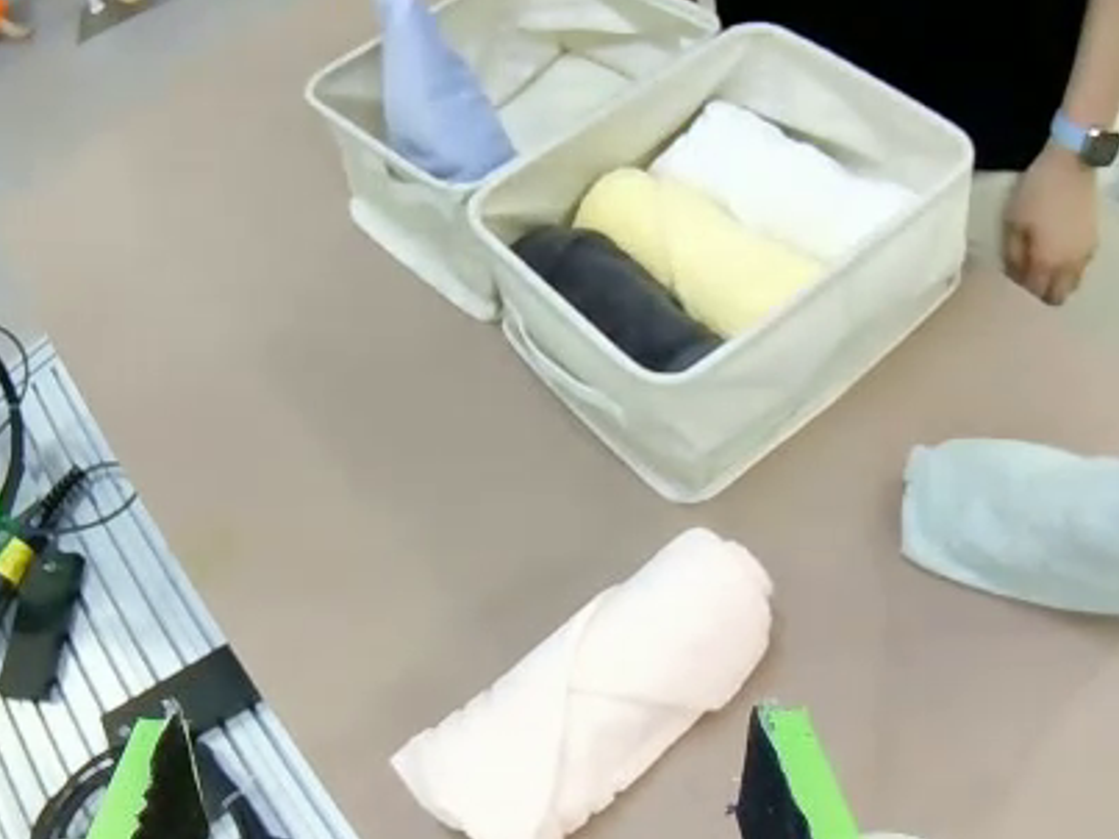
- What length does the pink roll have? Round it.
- ~22 cm
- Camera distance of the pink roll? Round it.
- ~51 cm
